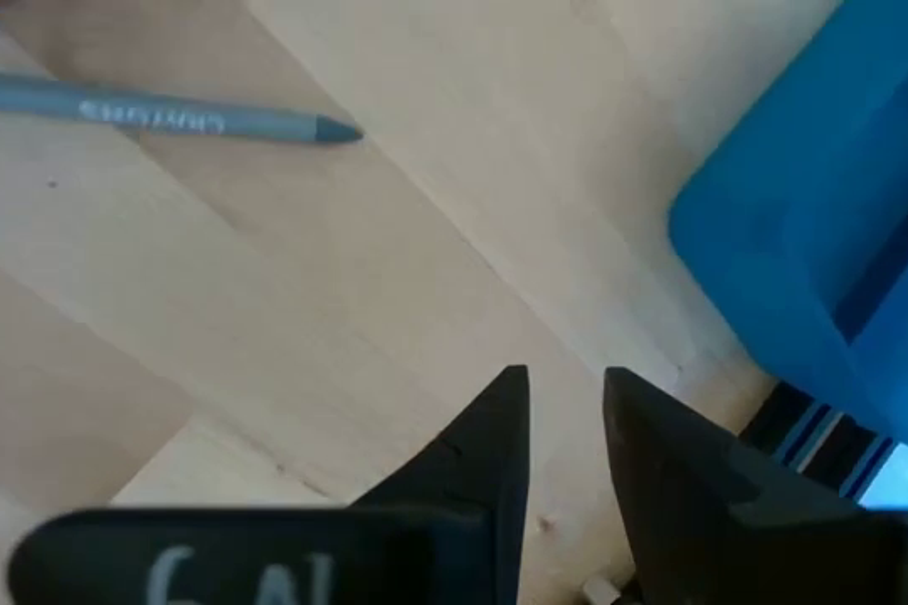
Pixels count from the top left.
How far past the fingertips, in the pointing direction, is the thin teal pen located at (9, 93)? roughly 4.4cm
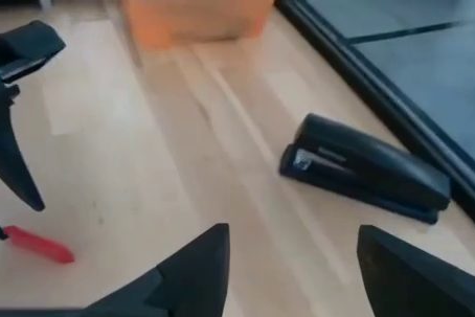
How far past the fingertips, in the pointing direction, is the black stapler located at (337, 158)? roughly 18.9cm
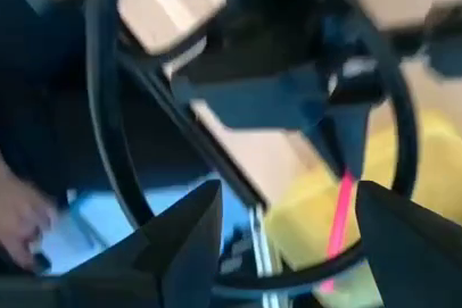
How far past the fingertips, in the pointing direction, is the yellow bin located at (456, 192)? roughly 19.7cm
